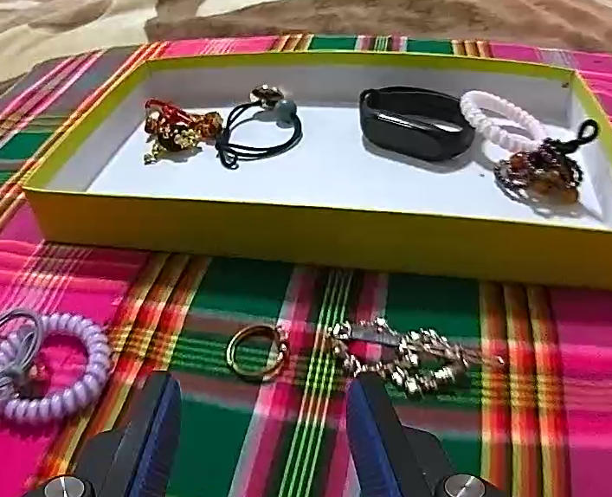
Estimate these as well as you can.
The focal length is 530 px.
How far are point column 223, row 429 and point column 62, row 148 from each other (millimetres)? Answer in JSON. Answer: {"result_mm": 176}
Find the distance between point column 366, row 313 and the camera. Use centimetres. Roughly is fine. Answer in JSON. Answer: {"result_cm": 20}
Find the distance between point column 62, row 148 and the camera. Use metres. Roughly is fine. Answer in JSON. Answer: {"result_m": 0.26}
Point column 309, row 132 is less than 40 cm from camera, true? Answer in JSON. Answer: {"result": true}
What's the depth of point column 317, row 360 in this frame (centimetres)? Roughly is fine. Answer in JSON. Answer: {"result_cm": 19}
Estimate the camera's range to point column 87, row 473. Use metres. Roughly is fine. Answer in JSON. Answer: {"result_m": 0.08}
